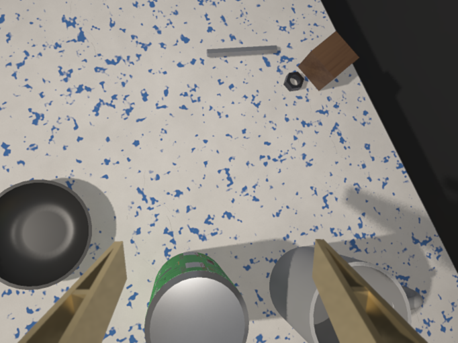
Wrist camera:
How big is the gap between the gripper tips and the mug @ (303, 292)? approximately 175 mm
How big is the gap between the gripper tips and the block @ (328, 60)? approximately 295 mm
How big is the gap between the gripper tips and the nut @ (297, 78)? approximately 305 mm
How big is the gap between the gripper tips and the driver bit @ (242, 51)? approximately 299 mm
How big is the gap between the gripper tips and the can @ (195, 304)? approximately 127 mm
